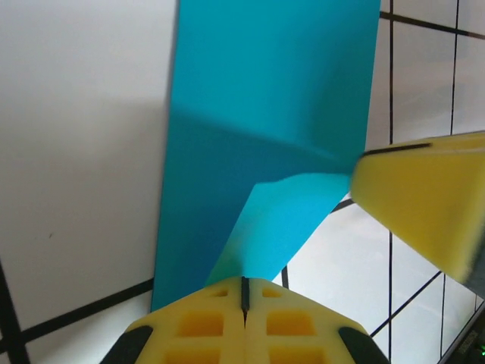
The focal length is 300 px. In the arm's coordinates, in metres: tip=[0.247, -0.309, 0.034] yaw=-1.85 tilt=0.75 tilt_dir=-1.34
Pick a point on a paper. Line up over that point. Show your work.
Paper: at (265, 99)
Going straight down, the gripper lands at: (205, 269)
Offset right in the image: about 0.027 m
Offset up in the image: about 0.064 m
Image right, in the arm's axes = (cos(yaw), sin(yaw)) = (cos(-1.85), sin(-1.85)) = (-0.276, -0.961)
Image up, in the arm's axes = (-sin(yaw), cos(yaw)) = (0.961, -0.276)
Move = offset right * image right + offset up * image up = 0.027 * (-0.276, -0.961) + 0.064 * (0.961, -0.276) = (0.054, -0.044) m
Target = tip + move = (0.247, -0.309) + (0.054, -0.044) = (0.301, -0.353) m
Length of the move = sqrt(0.054^2 + (-0.044)^2) = 0.070 m
Lined up before moving (within 0.02 m)? 0.070 >= 0.02, so no
